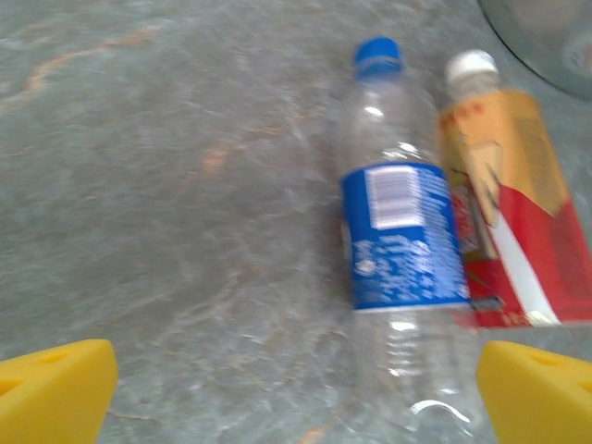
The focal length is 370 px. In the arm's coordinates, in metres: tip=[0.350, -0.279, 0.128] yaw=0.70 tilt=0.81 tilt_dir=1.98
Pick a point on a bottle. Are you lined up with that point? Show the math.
Bottle: at (416, 341)
Going straight down, the gripper lands at: (238, 349)
Error right in the image ≈ 0.081 m
Error up in the image ≈ 0.003 m
Image right, in the arm's axes = (cos(yaw), sin(yaw)) = (cos(0.70), sin(0.70)) = (0.765, 0.644)
Image up, in the arm's axes = (-sin(yaw), cos(yaw)) = (-0.644, 0.765)
Move = error right × image right + error up × image up = 0.081 × (0.765, 0.644) + 0.003 × (-0.644, 0.765) = (0.060, 0.054) m
New position = tip + move = (0.350, -0.279) + (0.060, 0.054) = (0.410, -0.225) m
Length of the move = √(0.060² + 0.054²) = 0.081 m
Lined up (within 0.02 m)? 0.081 ≥ 0.02, so no
